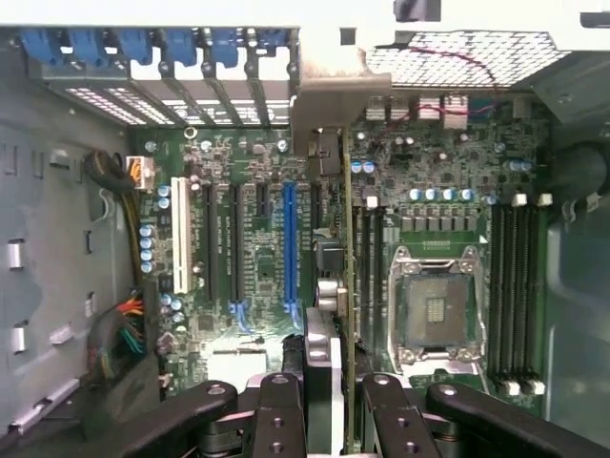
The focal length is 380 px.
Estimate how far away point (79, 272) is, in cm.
22.0
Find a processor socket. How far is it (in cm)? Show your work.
Pixel: (433, 314)
Opposite edges: (436, 259), (436, 367)
Span in pixels = 367 − 259 = 108 px
True span ≈ 8.5 cm
Distance from the camera = focal length × true span ÷ span in pixels = 380 × 8.5 ÷ 108 = 29.9 cm
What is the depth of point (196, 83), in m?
0.19
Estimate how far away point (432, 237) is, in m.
0.30
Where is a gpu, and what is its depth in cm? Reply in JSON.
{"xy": [322, 353], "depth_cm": 12.1}
